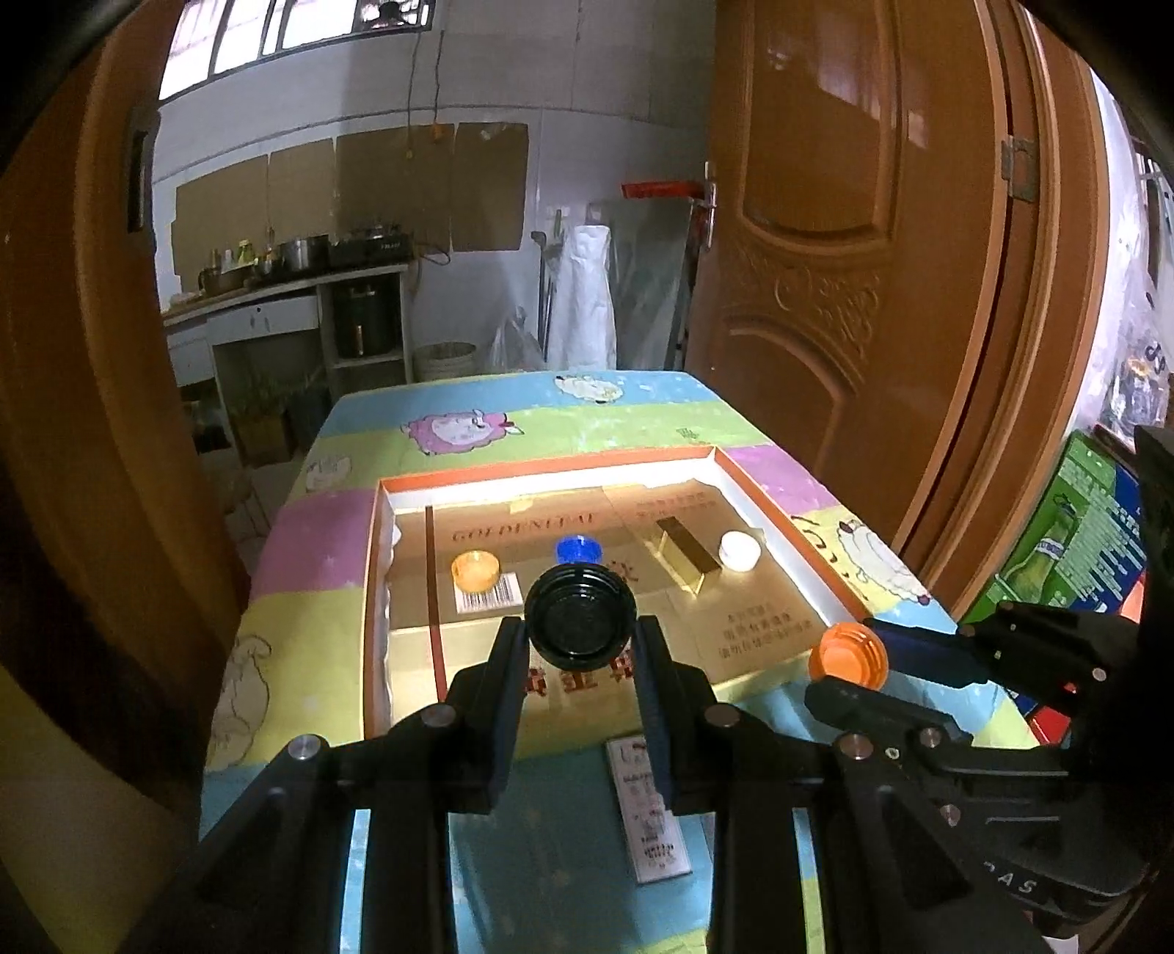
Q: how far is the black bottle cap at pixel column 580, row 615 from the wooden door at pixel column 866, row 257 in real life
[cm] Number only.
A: 75.6
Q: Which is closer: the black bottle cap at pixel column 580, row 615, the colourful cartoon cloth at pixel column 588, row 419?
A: black bottle cap
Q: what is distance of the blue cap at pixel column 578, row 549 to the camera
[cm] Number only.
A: 29.6
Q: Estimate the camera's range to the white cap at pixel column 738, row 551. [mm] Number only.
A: 311
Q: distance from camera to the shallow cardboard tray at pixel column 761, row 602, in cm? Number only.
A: 29.1
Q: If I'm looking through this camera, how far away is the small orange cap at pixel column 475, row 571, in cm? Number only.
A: 27.7
